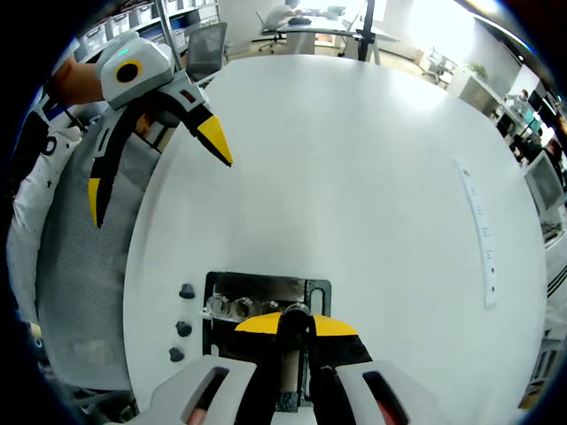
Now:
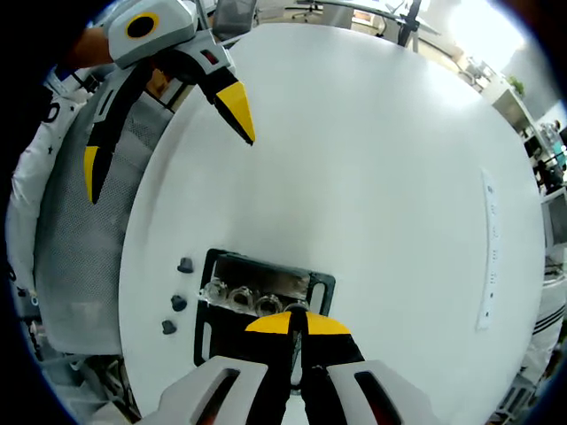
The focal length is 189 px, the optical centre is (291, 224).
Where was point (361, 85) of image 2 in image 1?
[327, 102]
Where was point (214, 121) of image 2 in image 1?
[197, 155]
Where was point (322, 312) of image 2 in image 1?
[324, 314]
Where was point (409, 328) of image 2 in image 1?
[416, 318]
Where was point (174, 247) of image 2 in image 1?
[173, 274]
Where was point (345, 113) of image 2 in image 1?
[316, 131]
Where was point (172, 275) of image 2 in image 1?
[174, 302]
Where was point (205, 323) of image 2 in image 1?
[213, 345]
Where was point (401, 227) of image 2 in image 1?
[386, 223]
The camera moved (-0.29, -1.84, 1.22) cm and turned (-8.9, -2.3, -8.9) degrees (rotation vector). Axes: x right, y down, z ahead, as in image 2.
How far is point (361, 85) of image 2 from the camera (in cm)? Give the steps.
Match in image 1: (327, 102)
Lens distortion: too large to triangulate
Depth ≈ 24.2 cm
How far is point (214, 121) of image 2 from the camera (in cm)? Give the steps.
Match in image 1: (197, 155)
Lens distortion: too large to triangulate
Depth ≈ 23.0 cm
